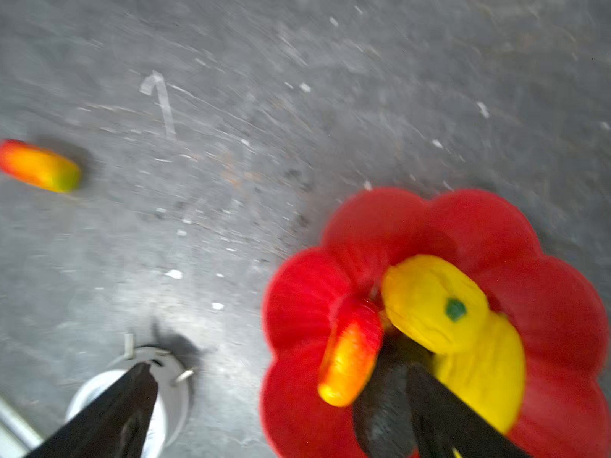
Q: Need depth of the spot at x=204, y=141 from the camera.
(A) 2.5 inches (B) 1.3 inches (C) 9.8 inches (D) 5.0 inches
A: (C)
Q: Length of the straight line joining the spot at x=204, y=141 and the spot at x=264, y=252?
(A) 9.8 inches (B) 4.7 inches (C) 1.1 inches (D) 2.2 inches
A: (B)
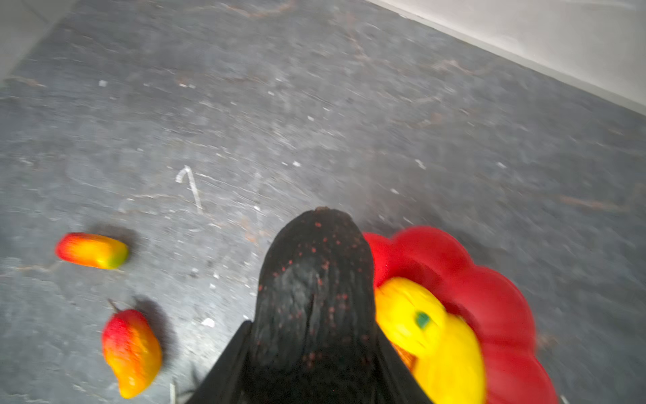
Q: Need depth of the spot at x=403, y=199 from the camera.
(A) 5.8 inches (B) 11.9 inches (C) 4.0 inches (D) 8.3 inches
A: (B)
Q: Length of the straight line joining the spot at x=132, y=198 and the spot at x=56, y=276?
(A) 5.0 inches (B) 18.1 inches (C) 9.5 inches (D) 2.6 inches
A: (A)
